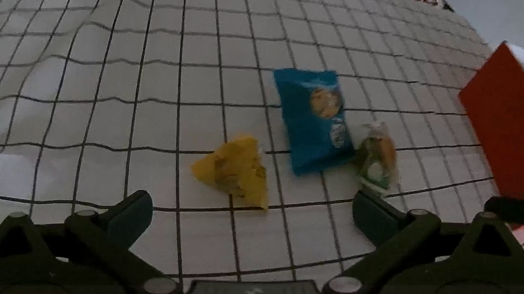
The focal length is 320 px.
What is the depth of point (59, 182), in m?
0.192
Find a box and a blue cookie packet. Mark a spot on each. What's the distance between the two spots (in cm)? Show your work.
Box: pixel (515, 140), depth ~ 26.9 cm
Blue cookie packet: pixel (320, 143), depth ~ 23.8 cm
Difference across the image ~ 24.9 cm
Depth difference = 26.9 - 23.8 = 3.1 cm
Total distance = sqrt(difference across the image**2 + depth difference**2) = sqrt(24.9**2 + 3.1**2) = 25.1 cm
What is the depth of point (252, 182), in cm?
20.3
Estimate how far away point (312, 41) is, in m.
0.355
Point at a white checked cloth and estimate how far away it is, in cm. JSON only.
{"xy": [77, 83], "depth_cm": 24.8}
